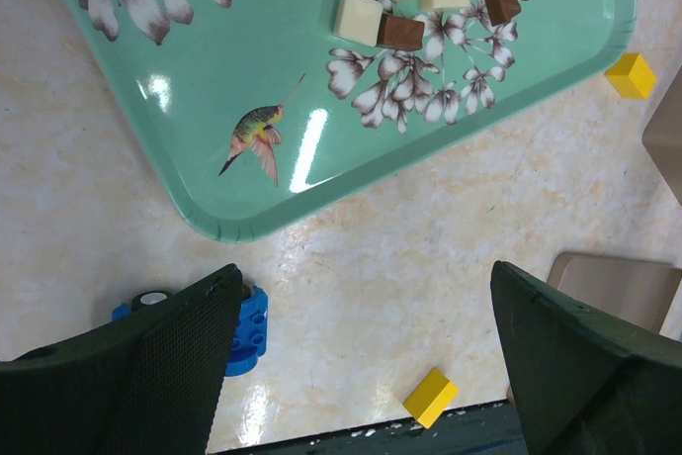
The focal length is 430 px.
**After exchanging the positions of the cream cube at <361, 10> and the yellow block at <431, 398>, would the camera see the yellow block at <431, 398> as the nearer of the two?**
Yes

**Someone says the cream cube at <361, 10> is farther from the camera than the yellow block at <431, 398>. Are they right?**
No

